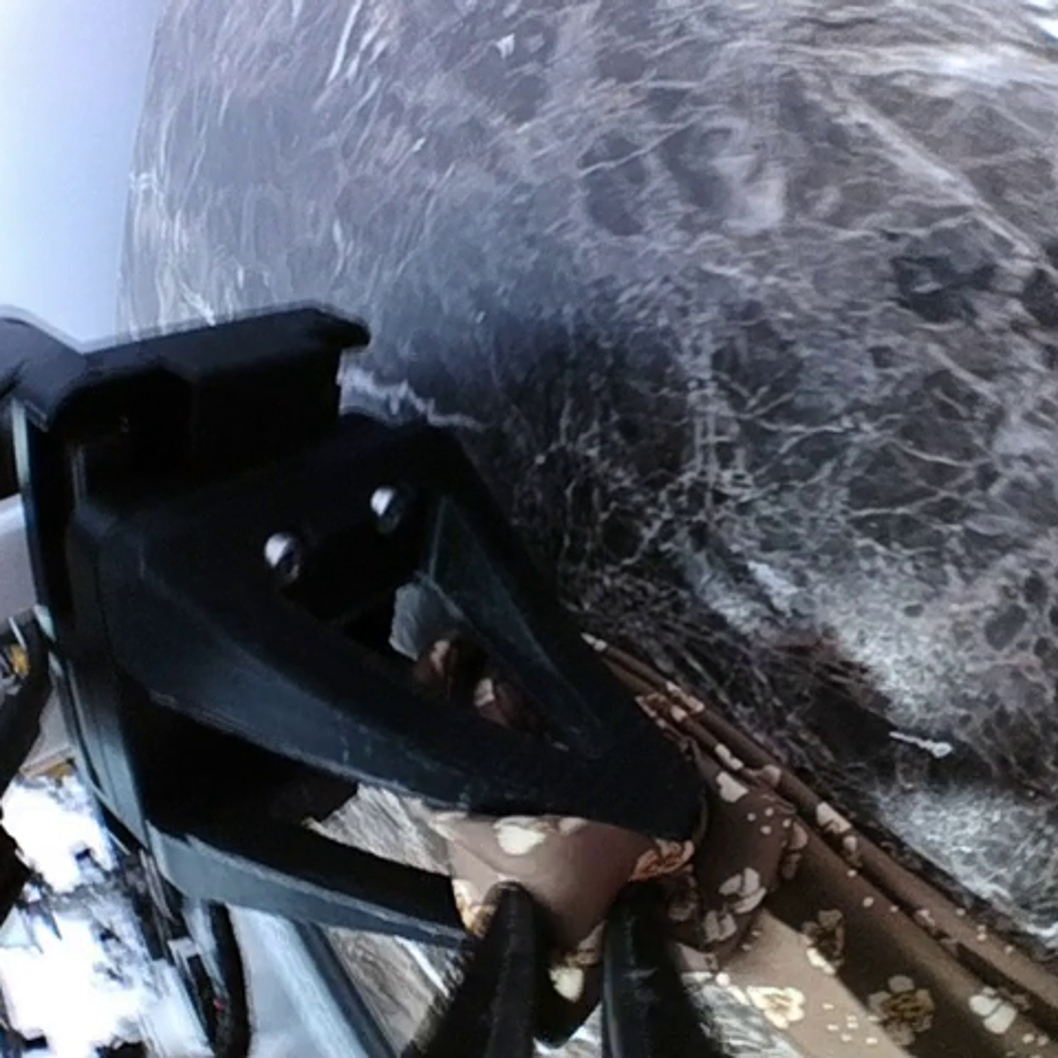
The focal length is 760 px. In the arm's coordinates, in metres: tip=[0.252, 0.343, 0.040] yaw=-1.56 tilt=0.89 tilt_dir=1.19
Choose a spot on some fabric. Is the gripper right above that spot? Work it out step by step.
Fabric: at (794, 909)
Going straight down, the gripper lands at: (705, 837)
Offset right in the image ≈ 0.022 m
Offset up in the image ≈ 0.000 m
Image right, in the arm's axes = (cos(yaw), sin(yaw)) = (cos(-1.56), sin(-1.56)) = (0.011, -1.000)
Image up, in the arm's axes = (-sin(yaw), cos(yaw)) = (1.000, 0.011)
Move = offset right · image right + offset up · image up = 0.022 · (0.011, -1.000) + 0.000 · (1.000, 0.011) = (0.000, -0.022) m
New position = tip + move = (0.252, 0.343) + (0.000, -0.022) = (0.252, 0.321) m
Distance to move = √(0.000² + (-0.022)²) = 0.022 m
Lined up (within 0.02 m)? 0.022 ≥ 0.02, so no
